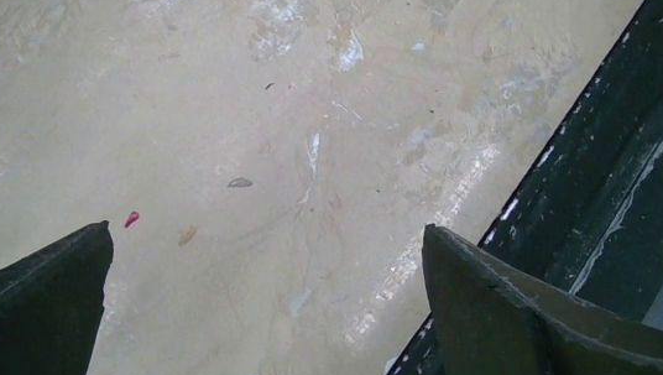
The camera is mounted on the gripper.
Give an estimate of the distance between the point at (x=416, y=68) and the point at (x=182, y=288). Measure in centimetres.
Roughly 20.4 cm.
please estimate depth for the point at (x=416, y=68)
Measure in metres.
Roughly 0.355 m.
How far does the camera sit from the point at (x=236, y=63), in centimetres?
Roughly 33.0 cm.
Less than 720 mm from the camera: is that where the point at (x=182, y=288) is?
Yes.
